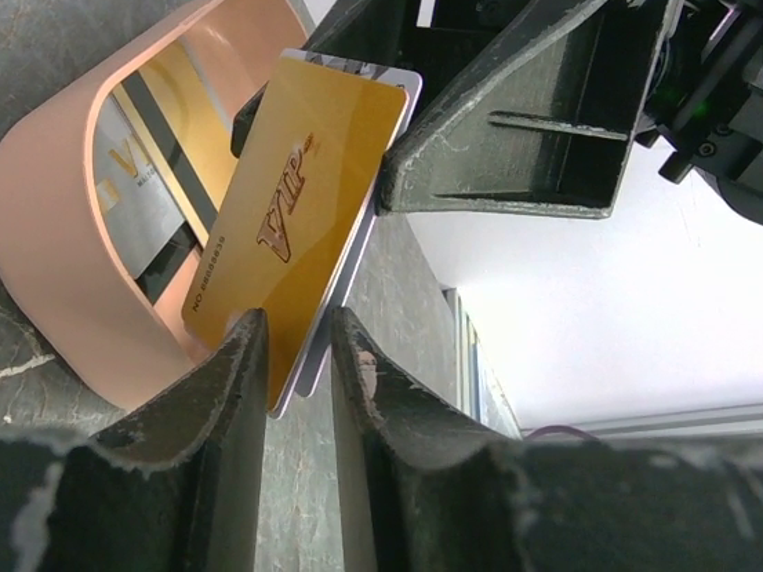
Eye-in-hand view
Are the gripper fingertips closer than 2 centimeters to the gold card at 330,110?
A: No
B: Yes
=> A: No
